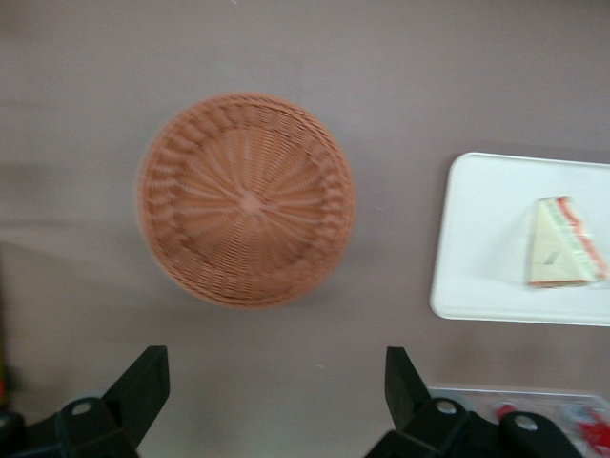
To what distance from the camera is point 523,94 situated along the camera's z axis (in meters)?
0.552

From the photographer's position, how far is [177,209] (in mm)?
538

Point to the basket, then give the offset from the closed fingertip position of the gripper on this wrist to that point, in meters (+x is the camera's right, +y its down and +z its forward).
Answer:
[246, 199], offset (-0.078, -0.102, 0.380)

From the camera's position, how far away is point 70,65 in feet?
1.660

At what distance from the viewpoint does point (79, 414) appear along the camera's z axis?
0.331 ft

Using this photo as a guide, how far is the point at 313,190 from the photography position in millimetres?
544

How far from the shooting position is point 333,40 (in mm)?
522

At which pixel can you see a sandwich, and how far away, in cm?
[564, 243], 53.0 cm

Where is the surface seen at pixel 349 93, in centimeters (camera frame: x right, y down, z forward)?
(6.1, -20.3, 53.6)

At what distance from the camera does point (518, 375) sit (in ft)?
2.084

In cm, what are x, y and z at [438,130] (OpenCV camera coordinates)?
(19.7, -15.6, 55.3)

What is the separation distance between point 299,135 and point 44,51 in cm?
36.5

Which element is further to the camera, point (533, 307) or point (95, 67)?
point (533, 307)

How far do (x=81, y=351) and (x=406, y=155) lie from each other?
0.590 metres

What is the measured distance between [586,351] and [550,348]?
0.066 meters

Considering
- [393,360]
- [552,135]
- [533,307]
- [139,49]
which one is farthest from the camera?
[533,307]

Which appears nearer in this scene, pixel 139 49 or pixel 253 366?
pixel 139 49

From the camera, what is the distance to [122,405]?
0.112 m

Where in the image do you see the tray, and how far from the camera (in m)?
[481,239], 0.585 m

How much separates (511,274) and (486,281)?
43 millimetres
